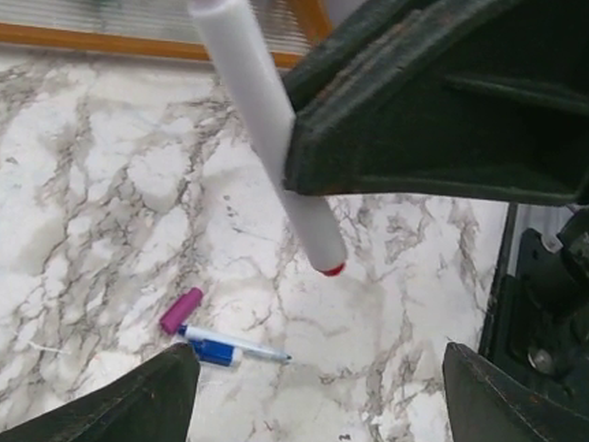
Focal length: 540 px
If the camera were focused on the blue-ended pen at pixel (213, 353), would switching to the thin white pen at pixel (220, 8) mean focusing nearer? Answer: yes
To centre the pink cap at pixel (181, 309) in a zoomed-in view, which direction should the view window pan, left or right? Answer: left
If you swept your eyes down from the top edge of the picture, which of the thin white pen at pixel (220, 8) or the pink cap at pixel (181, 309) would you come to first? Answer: the thin white pen
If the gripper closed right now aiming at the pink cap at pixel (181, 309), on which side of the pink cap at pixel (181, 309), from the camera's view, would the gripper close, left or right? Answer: right
